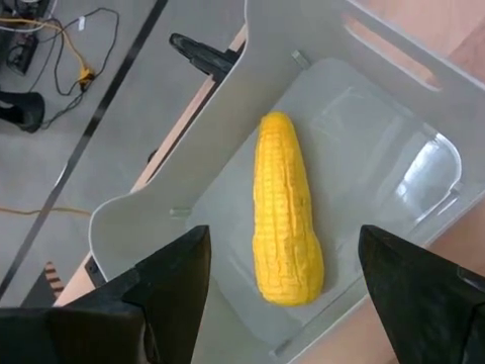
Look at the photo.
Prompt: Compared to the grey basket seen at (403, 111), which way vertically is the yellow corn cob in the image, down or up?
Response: down

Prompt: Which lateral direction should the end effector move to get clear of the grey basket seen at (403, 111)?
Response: left

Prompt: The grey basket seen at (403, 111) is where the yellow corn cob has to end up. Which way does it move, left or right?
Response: right

